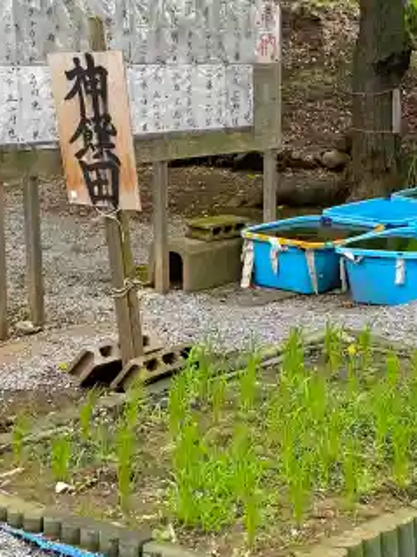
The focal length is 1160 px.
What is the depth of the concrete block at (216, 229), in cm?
741.8
